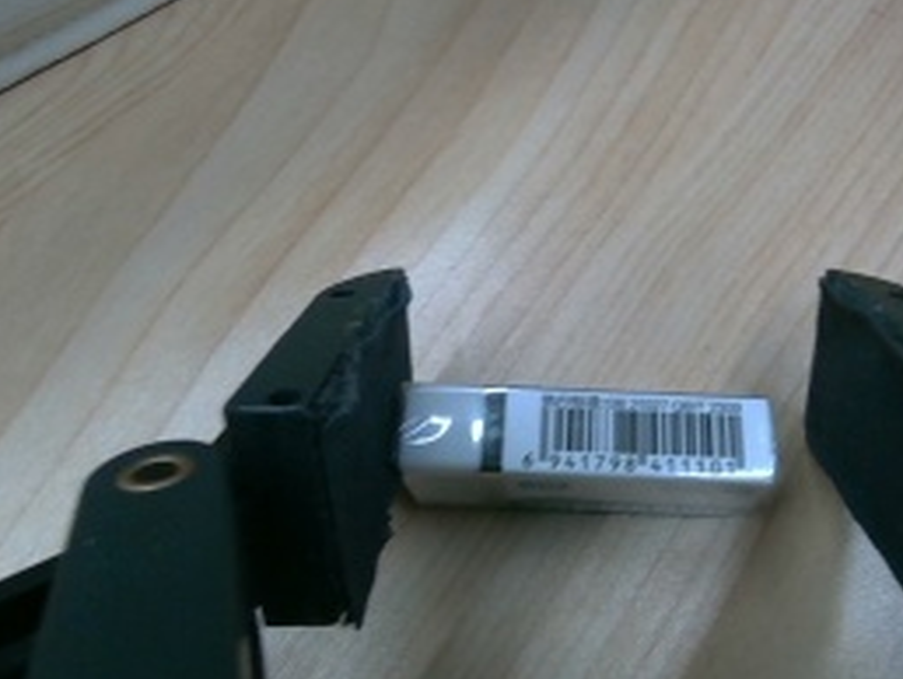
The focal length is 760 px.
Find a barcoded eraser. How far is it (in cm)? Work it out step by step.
Pixel: (505, 446)
Edges: (400, 443), (774, 457)
Apparent size = sqrt((774 - 400)^2 + (457 - 443)^2) = 374 px
Actual size ≈ 4.2 cm
Distance from the camera = focal length * actual size / apparent size = 760 * 4.2 / 374 = 8.5 cm
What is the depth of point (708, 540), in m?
0.099
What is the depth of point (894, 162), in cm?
12.8
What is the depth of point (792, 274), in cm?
11.8
